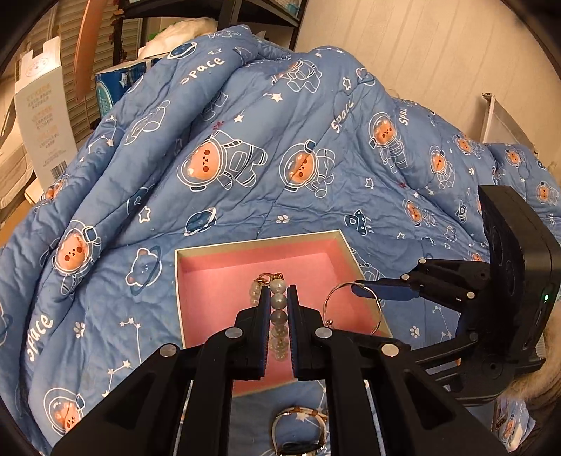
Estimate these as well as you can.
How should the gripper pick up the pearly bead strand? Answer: Pinch gently, lift slowly, avoid snagging
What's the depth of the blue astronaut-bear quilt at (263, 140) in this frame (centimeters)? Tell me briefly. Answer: The blue astronaut-bear quilt at (263, 140) sits about 25.3 cm away.
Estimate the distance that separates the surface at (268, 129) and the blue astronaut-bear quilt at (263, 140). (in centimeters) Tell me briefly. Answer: approx 1.5 cm
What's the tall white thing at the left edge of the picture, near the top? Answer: An open cardboard box
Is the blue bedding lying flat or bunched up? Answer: Bunched up and wrinkled
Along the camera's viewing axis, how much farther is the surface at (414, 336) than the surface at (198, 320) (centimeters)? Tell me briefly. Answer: The surface at (414, 336) is farther by 3.3 cm.
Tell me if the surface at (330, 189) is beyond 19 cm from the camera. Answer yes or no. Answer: Yes.
